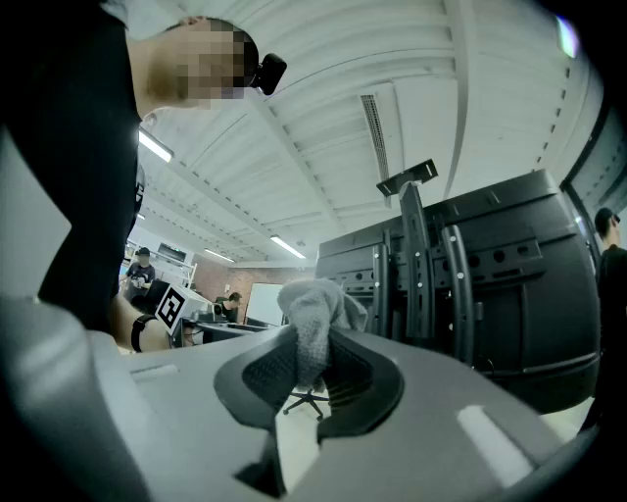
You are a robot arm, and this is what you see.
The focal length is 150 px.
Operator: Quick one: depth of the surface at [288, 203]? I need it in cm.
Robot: 251.4 centimeters
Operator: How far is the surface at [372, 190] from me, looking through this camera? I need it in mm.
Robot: 1970 millimeters
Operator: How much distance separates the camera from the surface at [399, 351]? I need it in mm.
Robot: 56 millimeters
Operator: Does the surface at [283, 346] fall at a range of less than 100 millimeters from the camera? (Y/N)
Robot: Y
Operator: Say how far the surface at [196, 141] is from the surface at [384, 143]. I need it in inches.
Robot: 89.2 inches
